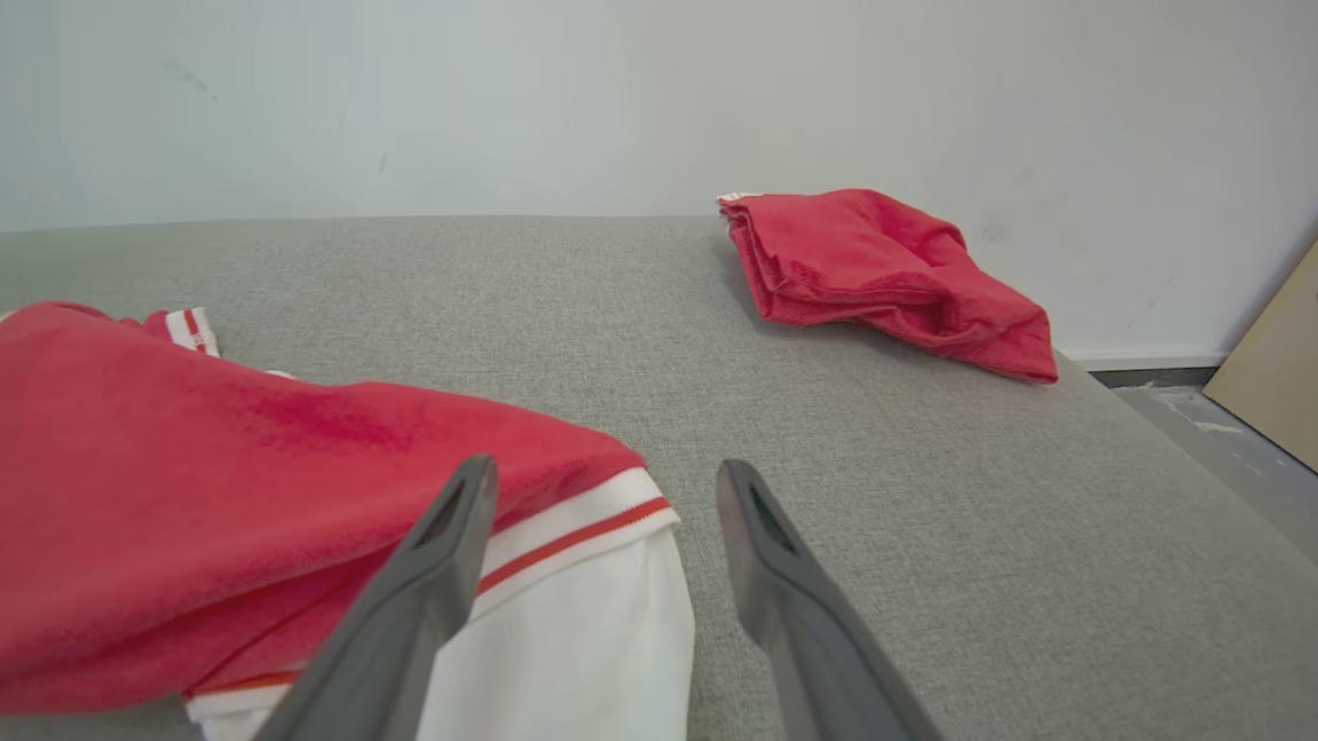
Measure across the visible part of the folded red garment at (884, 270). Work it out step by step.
Actual size ≈ 15.8 cm
Opposite edges: (729, 234), (1042, 308)
Size in pixels = √((1042 − 729)² + (308 − 234)²) = 322 px
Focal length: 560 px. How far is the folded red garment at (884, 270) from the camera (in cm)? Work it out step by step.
Distance from the camera = focal length × actual size / size in pixels = 560 × 15.8 / 322 = 27.5 cm
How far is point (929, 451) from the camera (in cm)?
22.6
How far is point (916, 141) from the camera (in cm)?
62.1
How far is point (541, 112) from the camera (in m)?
0.555
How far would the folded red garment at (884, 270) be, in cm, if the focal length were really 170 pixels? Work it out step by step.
Distance from the camera = focal length × actual size / size in pixels = 170 × 15.8 / 322 = 8.3 cm
